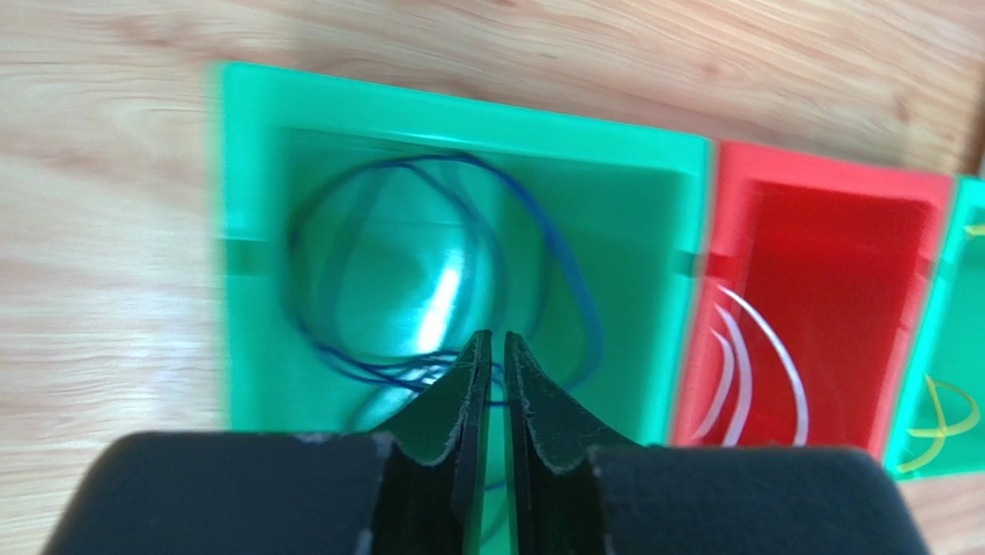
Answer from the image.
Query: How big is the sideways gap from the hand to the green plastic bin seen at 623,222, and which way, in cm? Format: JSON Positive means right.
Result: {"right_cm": 4.0}
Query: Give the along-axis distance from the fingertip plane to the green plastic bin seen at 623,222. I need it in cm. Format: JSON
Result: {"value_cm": 3.4}
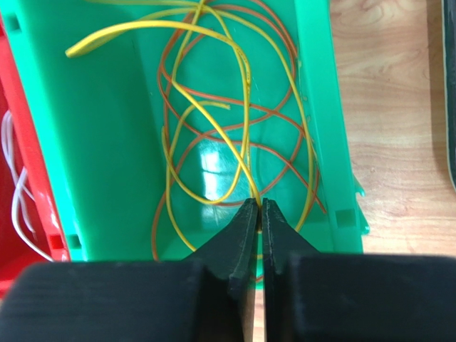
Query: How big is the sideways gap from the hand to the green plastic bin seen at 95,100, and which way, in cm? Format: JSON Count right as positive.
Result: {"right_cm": -7.6}
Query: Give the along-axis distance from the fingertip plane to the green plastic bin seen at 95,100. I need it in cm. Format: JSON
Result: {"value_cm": 3.3}
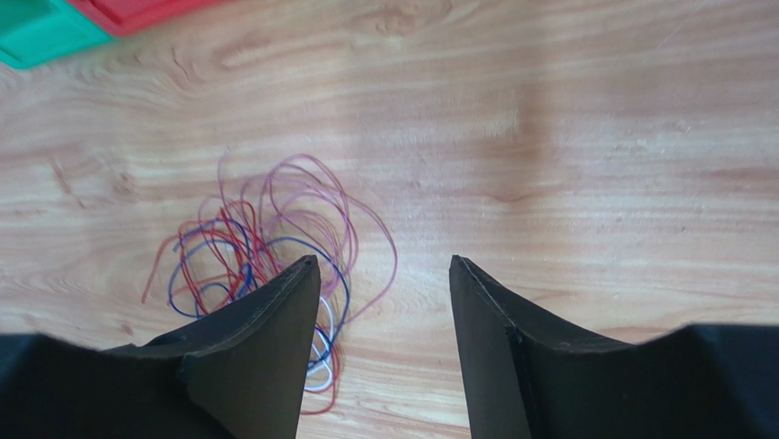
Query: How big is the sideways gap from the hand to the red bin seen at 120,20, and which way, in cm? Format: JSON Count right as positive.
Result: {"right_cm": -17.7}
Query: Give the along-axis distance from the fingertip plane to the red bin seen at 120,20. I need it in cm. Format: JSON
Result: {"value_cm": 18.6}
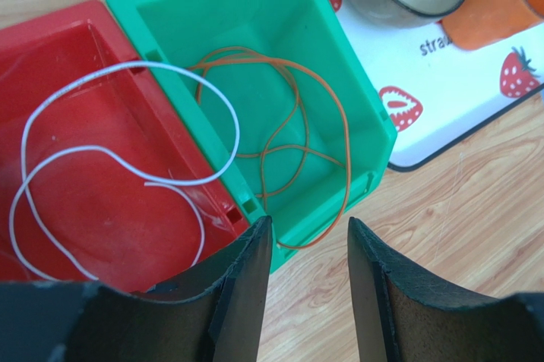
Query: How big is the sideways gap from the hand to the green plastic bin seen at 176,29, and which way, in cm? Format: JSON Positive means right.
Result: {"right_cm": -8.4}
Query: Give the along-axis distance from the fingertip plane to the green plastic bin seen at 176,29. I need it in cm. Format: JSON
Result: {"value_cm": 12.2}
